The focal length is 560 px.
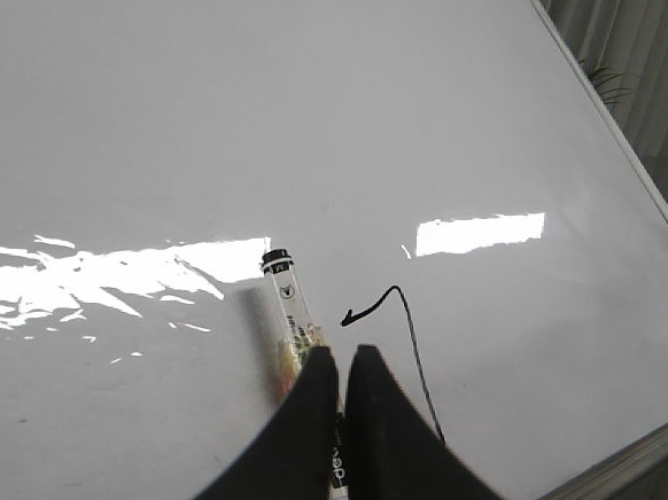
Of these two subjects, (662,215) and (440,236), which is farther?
(662,215)

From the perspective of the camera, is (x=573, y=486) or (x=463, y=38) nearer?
(x=573, y=486)

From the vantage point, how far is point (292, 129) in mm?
344

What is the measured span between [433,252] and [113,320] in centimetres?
19.9

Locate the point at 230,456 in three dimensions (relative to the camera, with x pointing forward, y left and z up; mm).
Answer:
(242, 43, -86)

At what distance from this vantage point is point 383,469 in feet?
0.238

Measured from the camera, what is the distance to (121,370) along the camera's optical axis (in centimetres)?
23.6

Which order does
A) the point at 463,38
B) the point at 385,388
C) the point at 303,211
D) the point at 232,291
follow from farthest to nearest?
the point at 463,38 > the point at 303,211 > the point at 232,291 > the point at 385,388

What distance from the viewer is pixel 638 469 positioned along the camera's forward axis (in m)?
0.375

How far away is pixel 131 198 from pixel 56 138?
4.3 centimetres

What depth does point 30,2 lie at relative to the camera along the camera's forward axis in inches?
11.28

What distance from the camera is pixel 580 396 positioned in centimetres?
37.7

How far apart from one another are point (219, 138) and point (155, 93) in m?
0.040

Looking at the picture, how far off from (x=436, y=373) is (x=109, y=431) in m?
0.171

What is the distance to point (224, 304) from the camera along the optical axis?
271 mm

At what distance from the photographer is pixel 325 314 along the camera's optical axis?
11.70 inches

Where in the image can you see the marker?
(289, 307)

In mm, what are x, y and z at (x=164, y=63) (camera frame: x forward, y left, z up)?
(315, 94, 104)
